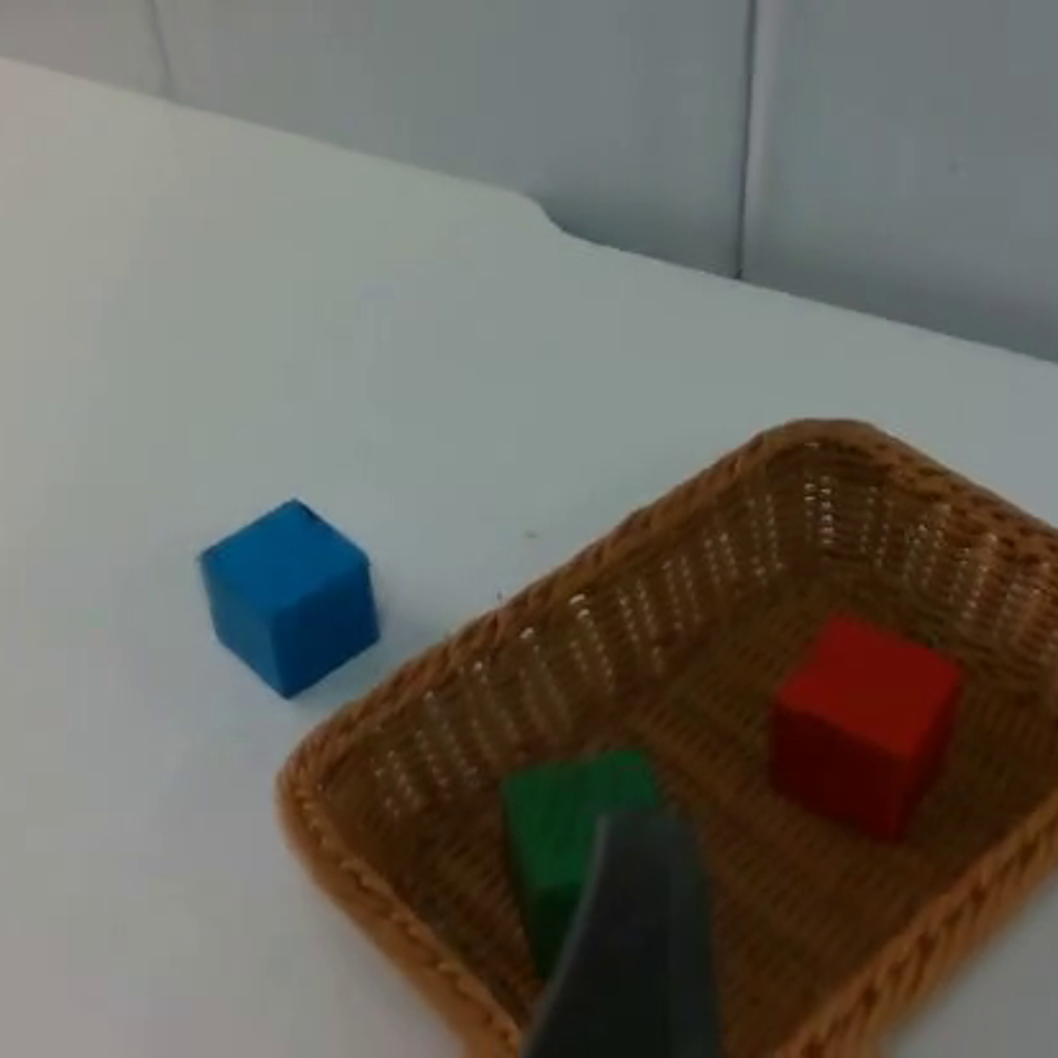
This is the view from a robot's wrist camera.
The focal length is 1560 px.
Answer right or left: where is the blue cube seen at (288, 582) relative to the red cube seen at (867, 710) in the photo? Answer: left
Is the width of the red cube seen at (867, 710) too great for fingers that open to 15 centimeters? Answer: no
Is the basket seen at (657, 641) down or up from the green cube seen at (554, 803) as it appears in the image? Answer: up
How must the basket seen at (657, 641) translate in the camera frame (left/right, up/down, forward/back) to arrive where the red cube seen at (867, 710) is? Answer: 6.4 centimeters right, 1.5 centimeters down, 8.2 centimeters back
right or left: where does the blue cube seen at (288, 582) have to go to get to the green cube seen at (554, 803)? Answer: right
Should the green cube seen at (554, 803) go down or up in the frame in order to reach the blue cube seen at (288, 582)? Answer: up
